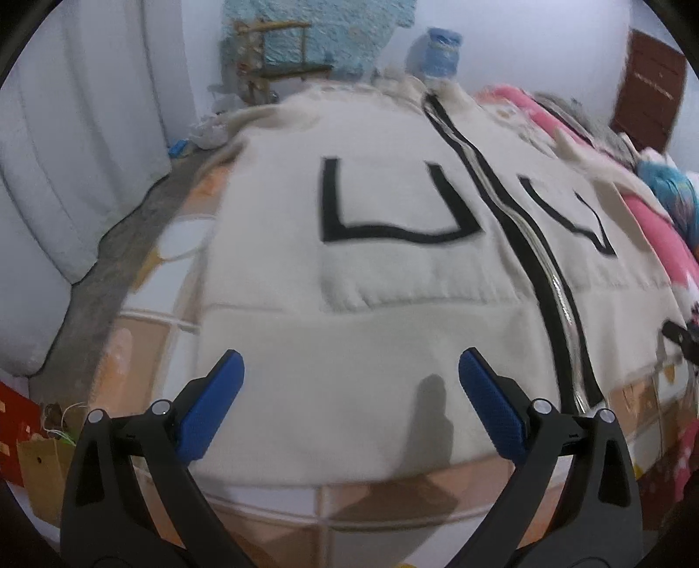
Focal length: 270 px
Operator: Can you tell how far the spot at pixel (x=563, y=215) is from the camera? A rough figure will do.
Robot: ~9 inches
Operator: How far back from the lens is the spot at pixel (x=323, y=456)? A rough figure will do.
Robot: ~4 inches
Operator: the spot at pixel (x=159, y=201) or the spot at pixel (x=472, y=473) nearer to camera
Robot: the spot at pixel (x=472, y=473)
Operator: closest to cam between the spot at pixel (x=454, y=244) and the spot at pixel (x=352, y=390)?
Robot: the spot at pixel (x=352, y=390)
Operator: i need the depth for the spot at pixel (x=547, y=264)
A rough figure will do.
Robot: ~7 inches
